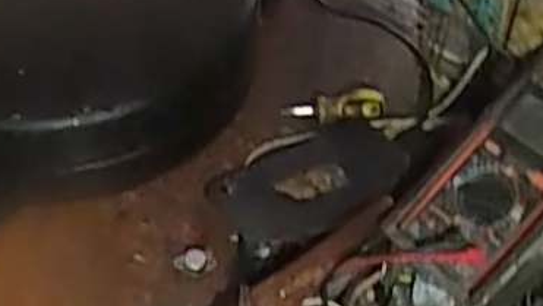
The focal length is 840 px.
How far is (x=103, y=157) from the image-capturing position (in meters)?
0.624

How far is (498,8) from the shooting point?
25.92 inches

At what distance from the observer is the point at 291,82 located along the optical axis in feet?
2.775

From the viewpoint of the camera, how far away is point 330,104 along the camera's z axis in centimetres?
73.5

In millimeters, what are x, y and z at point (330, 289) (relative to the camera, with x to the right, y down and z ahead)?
(43, 100, 623)

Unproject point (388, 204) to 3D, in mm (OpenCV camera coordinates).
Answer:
(90, 39, 645)

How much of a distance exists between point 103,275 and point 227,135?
6.15 inches

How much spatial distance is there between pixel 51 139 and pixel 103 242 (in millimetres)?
107

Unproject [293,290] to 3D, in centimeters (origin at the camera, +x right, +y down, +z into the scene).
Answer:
(1.6, 9.8, 60.4)

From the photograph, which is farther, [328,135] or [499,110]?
[328,135]

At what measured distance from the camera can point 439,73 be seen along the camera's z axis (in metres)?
0.785

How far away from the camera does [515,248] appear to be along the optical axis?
0.579 meters

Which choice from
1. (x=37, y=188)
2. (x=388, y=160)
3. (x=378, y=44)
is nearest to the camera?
(x=37, y=188)

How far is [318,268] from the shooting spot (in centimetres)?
61.4

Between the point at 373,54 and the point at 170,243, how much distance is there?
0.895ft

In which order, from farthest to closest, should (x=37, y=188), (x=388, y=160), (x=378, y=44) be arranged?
(x=378, y=44) → (x=388, y=160) → (x=37, y=188)

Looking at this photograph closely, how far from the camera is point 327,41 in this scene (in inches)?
31.74

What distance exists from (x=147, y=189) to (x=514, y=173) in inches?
11.36

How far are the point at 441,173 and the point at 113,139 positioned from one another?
0.245 meters

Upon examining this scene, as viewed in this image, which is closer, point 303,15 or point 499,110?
point 499,110

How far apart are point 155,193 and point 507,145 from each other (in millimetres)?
279

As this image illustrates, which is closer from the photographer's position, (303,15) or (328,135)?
(328,135)

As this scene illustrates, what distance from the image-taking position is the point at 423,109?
0.753 m
